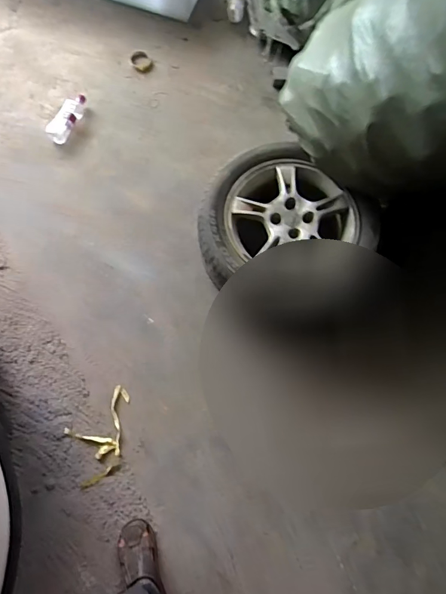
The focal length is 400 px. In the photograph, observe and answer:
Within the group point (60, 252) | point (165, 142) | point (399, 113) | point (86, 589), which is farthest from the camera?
point (165, 142)

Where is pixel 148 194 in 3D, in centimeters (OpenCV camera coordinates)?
(-27.1, -37.2, 148.4)

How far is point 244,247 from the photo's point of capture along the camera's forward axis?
49.81 inches

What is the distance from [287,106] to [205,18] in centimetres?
89.1

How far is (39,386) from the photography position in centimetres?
124.5

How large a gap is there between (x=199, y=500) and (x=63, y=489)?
0.400 meters

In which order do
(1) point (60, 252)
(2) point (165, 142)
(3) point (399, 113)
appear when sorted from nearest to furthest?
(3) point (399, 113) < (1) point (60, 252) < (2) point (165, 142)

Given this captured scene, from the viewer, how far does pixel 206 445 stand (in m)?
1.172

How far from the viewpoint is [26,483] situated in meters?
1.160

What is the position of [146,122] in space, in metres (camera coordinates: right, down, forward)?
(-0.303, -0.689, 1.616)

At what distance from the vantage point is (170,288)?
1374 millimetres

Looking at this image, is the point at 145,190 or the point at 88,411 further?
the point at 145,190

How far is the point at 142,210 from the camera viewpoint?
4.787ft

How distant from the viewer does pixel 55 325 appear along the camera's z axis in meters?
1.313

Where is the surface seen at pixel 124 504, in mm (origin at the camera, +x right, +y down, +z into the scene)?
(-285, 603, 1151)

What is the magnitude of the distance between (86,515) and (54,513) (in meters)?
0.091

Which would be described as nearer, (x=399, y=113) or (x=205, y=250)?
(x=399, y=113)

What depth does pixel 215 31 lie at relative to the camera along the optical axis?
1.731 metres

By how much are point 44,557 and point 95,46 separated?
1867mm

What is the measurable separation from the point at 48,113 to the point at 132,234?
0.630 metres

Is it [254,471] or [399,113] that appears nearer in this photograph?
[399,113]

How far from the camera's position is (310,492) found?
1.115 metres

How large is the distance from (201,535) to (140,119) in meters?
1.488
